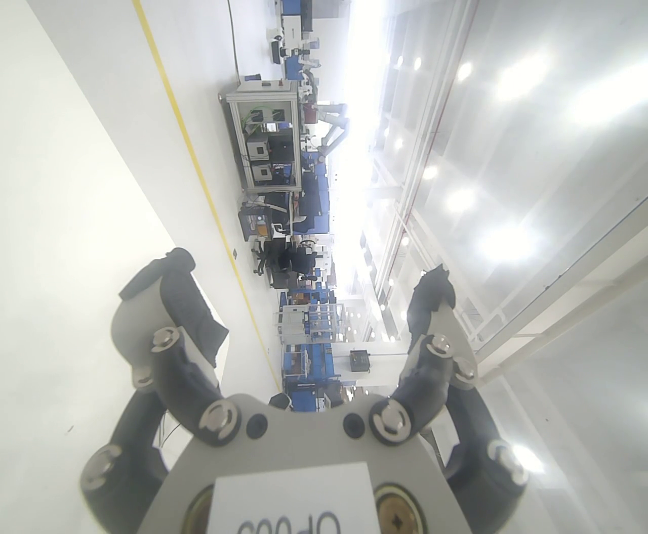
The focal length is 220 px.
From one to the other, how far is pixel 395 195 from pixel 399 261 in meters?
1.911

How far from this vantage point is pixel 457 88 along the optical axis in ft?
13.739

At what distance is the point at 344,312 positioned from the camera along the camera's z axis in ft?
23.258

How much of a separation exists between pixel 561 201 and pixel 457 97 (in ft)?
8.951

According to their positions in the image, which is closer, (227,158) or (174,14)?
(174,14)

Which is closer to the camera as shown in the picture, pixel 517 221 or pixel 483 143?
pixel 517 221

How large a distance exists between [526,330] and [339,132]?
4.396 metres

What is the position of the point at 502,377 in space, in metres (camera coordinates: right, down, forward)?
(3.696, 2.172, 4.370)

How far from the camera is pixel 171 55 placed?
171.7 cm

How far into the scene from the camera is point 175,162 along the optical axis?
1736 mm

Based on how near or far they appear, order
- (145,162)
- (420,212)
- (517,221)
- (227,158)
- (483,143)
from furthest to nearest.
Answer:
(420,212), (483,143), (517,221), (227,158), (145,162)

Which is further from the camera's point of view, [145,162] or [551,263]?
[551,263]

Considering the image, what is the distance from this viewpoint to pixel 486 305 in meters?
4.284

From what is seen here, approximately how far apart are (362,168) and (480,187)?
9.964 feet

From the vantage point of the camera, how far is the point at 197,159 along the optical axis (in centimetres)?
203.8

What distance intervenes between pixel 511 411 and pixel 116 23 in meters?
6.755

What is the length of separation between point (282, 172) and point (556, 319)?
15.531 feet

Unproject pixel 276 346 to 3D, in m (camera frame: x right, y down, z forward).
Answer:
(-0.832, 1.922, 5.355)

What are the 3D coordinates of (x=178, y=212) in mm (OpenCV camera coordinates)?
(-1035, -414, 1752)

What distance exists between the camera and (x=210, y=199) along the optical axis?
2.270 meters

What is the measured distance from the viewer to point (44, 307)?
0.937ft

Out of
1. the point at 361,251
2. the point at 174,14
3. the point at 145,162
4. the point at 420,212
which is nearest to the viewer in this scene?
the point at 145,162

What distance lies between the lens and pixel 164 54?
1.640 m
